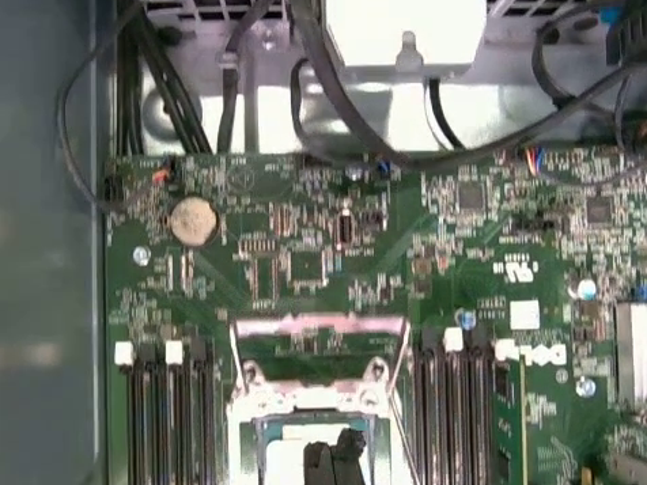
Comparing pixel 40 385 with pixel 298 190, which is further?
pixel 298 190

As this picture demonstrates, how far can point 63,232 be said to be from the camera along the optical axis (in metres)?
0.20

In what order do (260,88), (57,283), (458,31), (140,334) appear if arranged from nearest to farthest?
(458,31) < (57,283) < (140,334) < (260,88)

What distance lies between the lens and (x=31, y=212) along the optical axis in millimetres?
176

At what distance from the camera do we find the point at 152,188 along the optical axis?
23.6 centimetres

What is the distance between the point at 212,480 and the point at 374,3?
0.20m

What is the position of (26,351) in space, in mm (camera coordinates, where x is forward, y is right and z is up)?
(169, -96, -35)

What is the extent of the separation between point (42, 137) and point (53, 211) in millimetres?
27

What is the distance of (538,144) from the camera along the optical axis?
10.00 inches

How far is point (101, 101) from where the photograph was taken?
23.8 centimetres

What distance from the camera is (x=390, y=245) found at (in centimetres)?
24.2

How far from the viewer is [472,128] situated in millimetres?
261

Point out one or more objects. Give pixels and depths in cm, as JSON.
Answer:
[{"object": "round coin battery", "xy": [190, 219], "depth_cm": 23.1}, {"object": "green motherboard", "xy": [316, 250], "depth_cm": 24.0}]

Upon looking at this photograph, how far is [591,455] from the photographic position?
244mm

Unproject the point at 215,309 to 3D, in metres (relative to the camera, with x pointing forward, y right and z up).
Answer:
(0.237, -0.048, -0.029)

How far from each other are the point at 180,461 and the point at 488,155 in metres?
0.19

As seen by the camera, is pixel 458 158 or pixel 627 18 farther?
pixel 458 158

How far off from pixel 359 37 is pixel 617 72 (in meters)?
0.13
